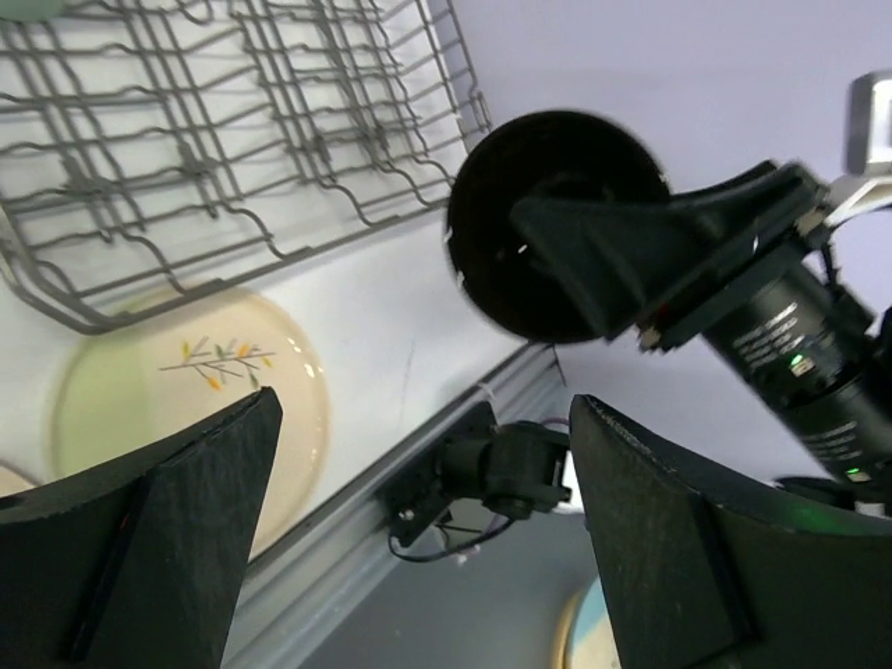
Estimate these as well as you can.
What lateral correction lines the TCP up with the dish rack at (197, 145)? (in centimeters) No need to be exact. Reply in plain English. The lateral move that lines the hand up with the dish rack at (197, 145) is 19 centimeters left.
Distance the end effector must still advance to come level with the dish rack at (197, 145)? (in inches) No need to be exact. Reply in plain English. Measured along the approach axis, the fingertips are short of the dish rack at (197, 145) by 12 inches.
